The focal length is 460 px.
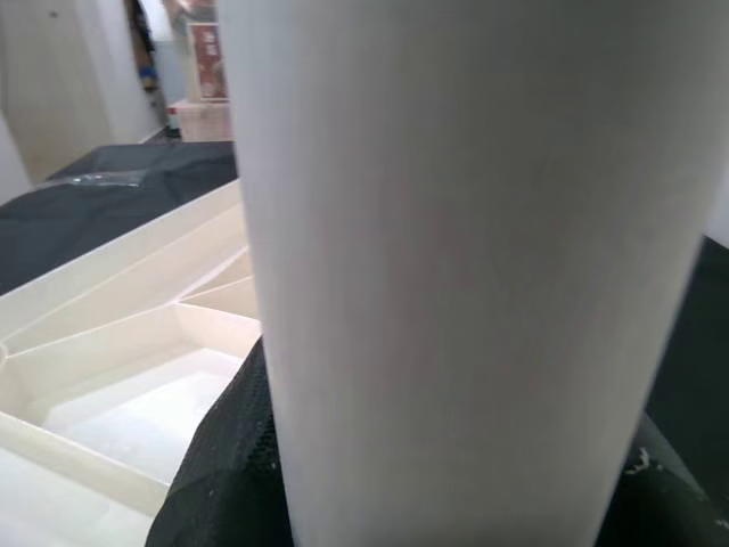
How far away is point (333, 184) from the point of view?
0.05 metres

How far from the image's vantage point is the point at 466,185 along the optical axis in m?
0.05

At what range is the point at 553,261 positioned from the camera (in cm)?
4.8

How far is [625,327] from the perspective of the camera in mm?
53

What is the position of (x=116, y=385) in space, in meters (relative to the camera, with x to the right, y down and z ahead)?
(-0.141, 0.065, 0.258)

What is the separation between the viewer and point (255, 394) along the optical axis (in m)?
0.07

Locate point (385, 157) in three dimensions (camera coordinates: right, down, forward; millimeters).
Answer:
(2, -11, 46)

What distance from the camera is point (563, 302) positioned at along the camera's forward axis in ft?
0.17

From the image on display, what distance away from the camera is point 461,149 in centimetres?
4.4

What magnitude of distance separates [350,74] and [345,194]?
0.01m

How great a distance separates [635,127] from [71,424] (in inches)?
10.83

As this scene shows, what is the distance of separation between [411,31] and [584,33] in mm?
15

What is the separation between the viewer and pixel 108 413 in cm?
24.1

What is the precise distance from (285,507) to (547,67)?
6.1cm

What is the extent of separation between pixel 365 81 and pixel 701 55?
0.100 ft

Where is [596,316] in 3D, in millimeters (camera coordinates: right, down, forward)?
(25, 5, 51)

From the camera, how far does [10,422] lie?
0.22m
